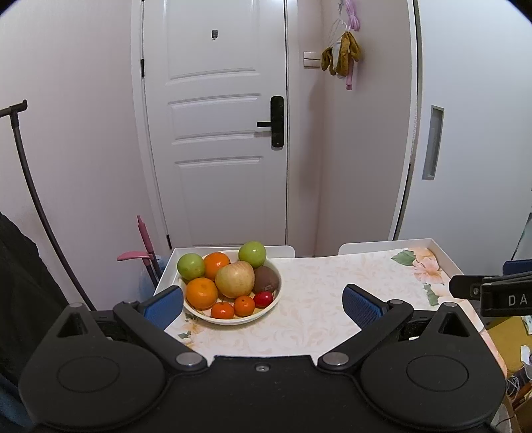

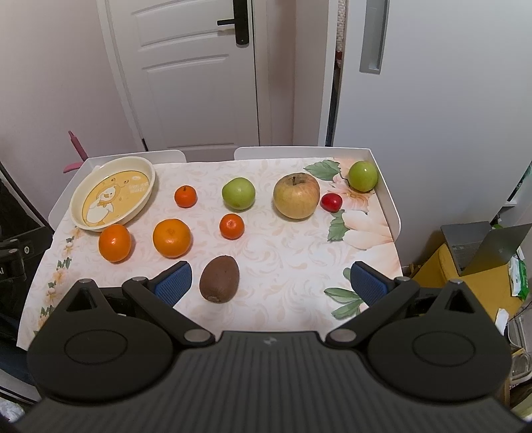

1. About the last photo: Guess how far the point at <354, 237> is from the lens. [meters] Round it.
That's 0.37 m.
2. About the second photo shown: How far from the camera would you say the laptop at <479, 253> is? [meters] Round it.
Around 0.52 m.
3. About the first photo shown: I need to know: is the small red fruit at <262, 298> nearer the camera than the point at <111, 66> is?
yes
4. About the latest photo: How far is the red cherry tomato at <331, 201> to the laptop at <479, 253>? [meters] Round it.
About 0.55 m.
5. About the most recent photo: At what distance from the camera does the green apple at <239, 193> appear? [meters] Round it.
Maybe 0.38 m.
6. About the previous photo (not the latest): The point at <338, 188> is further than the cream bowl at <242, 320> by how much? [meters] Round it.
My estimate is 0.71 m.
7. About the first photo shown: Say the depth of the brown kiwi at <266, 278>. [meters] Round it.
Estimated at 0.45 m.
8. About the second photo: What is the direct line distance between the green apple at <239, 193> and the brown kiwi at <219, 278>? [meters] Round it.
About 0.14 m.
